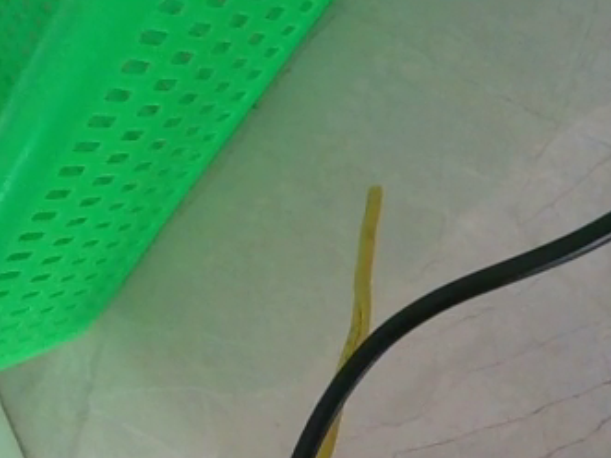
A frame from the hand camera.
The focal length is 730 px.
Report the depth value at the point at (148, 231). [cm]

22.4 centimetres

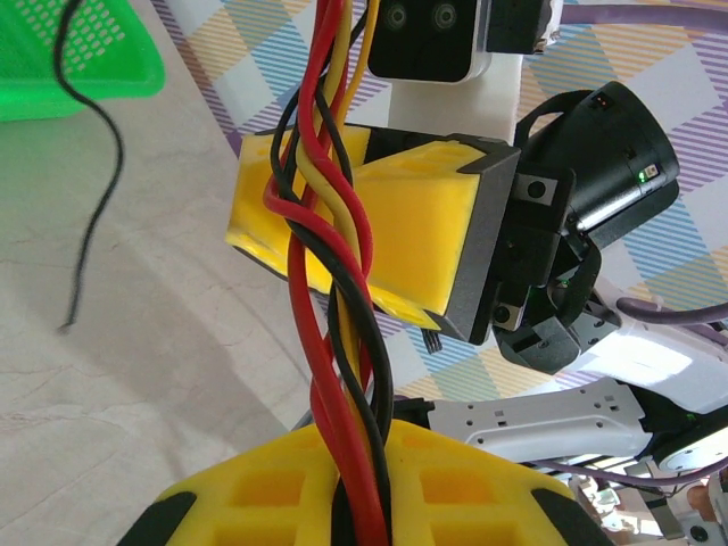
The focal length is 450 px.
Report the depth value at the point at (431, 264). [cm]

10.2 centimetres

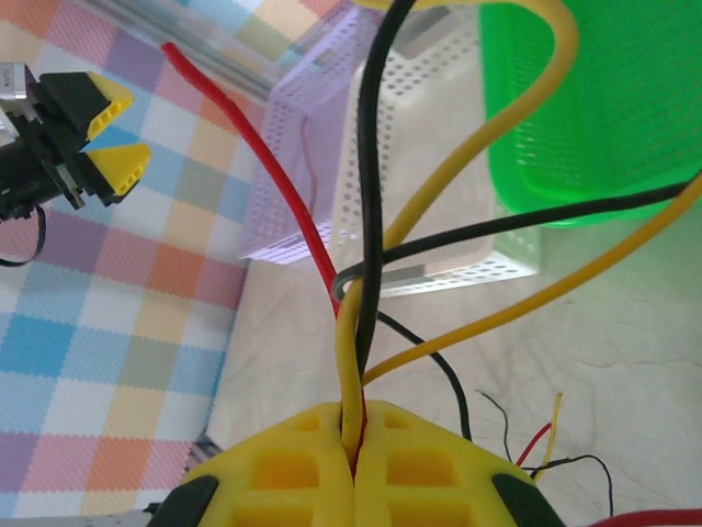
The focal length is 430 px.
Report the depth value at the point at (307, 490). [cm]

6.1 centimetres

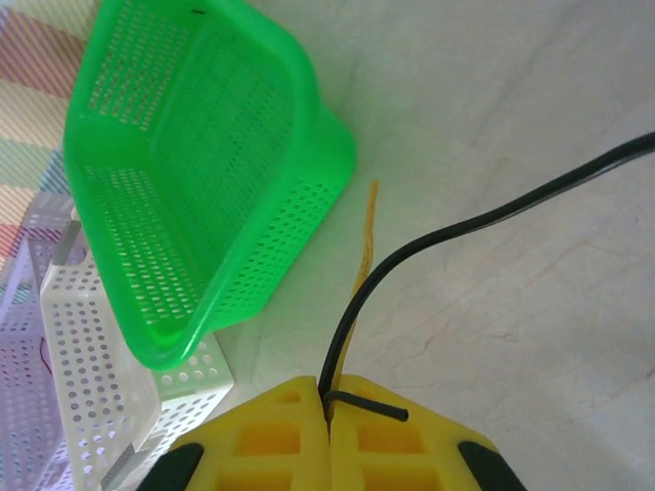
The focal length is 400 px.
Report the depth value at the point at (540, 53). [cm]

23.0 centimetres

